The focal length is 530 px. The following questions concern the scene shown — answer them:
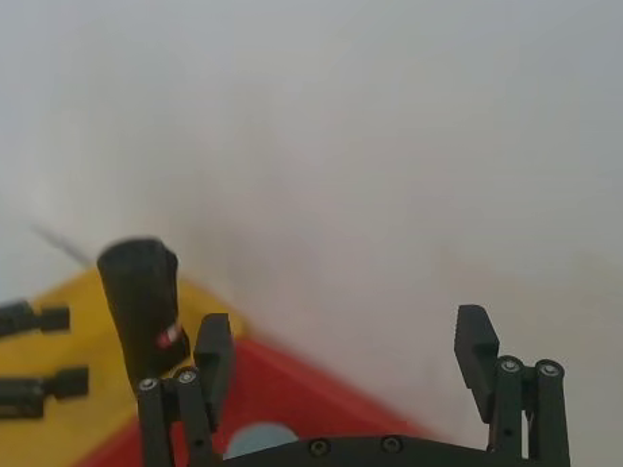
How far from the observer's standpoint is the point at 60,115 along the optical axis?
0.544 meters

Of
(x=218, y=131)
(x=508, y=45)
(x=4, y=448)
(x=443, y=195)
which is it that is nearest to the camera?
(x=508, y=45)

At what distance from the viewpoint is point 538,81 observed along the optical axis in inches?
9.21

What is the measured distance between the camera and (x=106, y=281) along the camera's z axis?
36.7 centimetres

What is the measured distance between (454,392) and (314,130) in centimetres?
19.4

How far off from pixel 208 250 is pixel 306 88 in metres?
0.198

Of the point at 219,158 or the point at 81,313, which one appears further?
the point at 81,313

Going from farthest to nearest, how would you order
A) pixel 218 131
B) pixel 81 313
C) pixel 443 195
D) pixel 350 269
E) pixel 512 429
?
1. pixel 81 313
2. pixel 218 131
3. pixel 350 269
4. pixel 443 195
5. pixel 512 429

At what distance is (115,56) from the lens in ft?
1.428

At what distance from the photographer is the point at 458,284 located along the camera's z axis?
310mm

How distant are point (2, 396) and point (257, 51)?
0.806ft

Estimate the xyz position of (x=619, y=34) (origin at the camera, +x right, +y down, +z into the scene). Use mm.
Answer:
(123, -80, 207)

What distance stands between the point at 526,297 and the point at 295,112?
0.577 feet

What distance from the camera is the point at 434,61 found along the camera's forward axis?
10.29 inches

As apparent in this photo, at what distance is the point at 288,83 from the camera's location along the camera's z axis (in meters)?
0.328

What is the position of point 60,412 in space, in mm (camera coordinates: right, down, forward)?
(-213, 152, 453)

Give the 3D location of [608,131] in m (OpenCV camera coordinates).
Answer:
(0.128, -0.044, 0.224)

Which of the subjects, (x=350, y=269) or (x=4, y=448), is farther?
(x=4, y=448)

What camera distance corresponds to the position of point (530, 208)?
0.858 ft

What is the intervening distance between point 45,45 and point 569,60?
0.473 metres

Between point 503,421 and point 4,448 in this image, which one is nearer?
point 503,421

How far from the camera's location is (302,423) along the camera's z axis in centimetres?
41.7

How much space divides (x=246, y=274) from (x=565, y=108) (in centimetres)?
28.5
